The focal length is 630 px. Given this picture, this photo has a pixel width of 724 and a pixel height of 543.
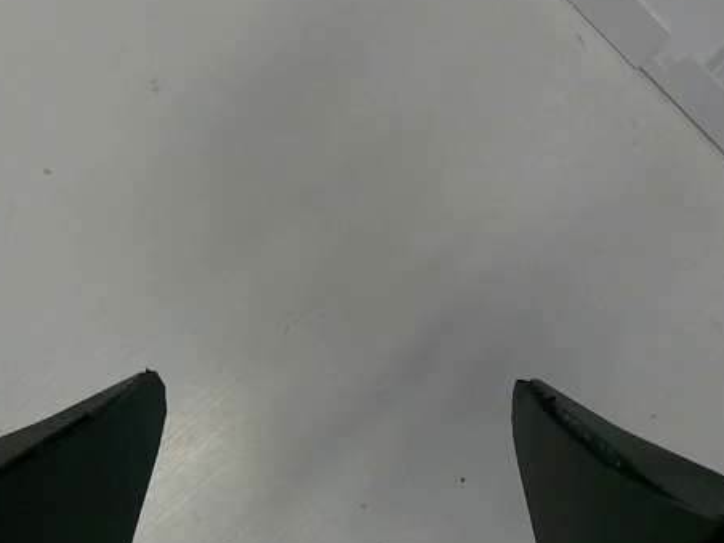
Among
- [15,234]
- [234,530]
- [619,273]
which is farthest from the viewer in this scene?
[619,273]

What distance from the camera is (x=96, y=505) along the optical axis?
0.110 m

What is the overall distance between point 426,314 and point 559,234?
3.92 inches

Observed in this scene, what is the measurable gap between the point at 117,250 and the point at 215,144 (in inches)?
3.39

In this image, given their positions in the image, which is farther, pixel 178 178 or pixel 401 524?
pixel 178 178

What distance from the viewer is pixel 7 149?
373mm

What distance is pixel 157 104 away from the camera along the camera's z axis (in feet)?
1.272

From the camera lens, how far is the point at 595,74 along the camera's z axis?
420 mm

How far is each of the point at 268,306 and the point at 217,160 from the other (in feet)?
0.310

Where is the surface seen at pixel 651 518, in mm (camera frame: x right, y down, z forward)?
(38, 32, 79)

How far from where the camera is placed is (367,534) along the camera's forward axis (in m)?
0.345

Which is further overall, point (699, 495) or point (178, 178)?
point (178, 178)

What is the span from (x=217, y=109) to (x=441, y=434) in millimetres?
238

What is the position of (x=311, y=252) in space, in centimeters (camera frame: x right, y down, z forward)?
(-3.0, -1.1, 37.7)

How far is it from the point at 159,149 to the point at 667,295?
1.070 feet

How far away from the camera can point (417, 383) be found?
366 millimetres

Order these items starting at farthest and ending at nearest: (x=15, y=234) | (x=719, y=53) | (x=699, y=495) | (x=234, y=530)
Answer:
(x=719, y=53) → (x=15, y=234) → (x=234, y=530) → (x=699, y=495)

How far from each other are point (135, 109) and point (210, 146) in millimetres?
51

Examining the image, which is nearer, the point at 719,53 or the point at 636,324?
the point at 636,324

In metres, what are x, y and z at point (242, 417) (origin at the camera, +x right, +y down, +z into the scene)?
(-0.068, 0.083, 0.352)

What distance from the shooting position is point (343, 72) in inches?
15.88

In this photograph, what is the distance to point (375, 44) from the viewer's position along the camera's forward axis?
1.345 feet

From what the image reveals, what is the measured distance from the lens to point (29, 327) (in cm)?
35.2
